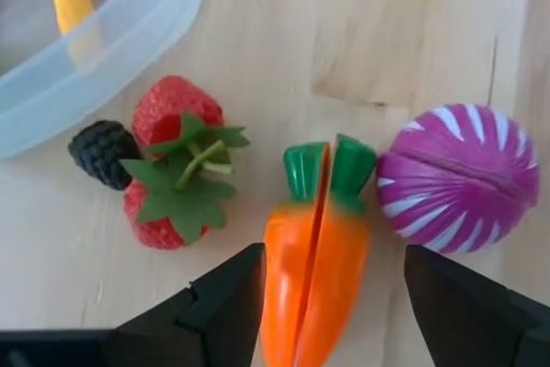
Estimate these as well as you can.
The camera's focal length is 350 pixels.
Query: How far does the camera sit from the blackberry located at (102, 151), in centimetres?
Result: 12.6 centimetres.
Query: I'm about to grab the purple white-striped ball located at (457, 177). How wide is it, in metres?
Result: 0.052 metres.
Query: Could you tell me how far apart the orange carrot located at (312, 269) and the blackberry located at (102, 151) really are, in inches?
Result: 3.4 inches.
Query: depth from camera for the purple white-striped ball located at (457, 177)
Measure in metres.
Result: 0.108 metres.
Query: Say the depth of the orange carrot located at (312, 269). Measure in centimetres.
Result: 11.5 centimetres.
